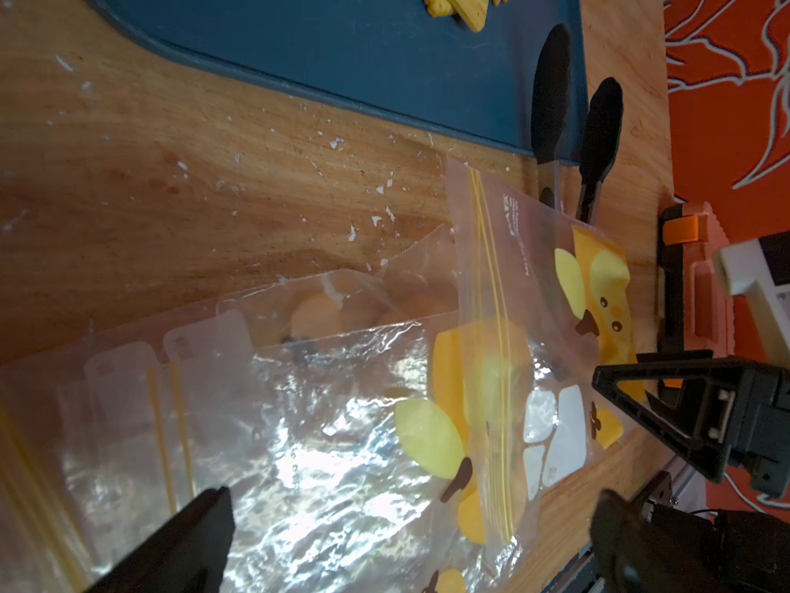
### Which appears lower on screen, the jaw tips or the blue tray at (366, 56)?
the jaw tips

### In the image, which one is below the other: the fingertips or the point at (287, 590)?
the point at (287, 590)

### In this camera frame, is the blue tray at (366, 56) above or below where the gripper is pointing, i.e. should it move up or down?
up

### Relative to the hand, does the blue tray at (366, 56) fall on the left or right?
left

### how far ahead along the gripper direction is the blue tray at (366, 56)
16.3 cm

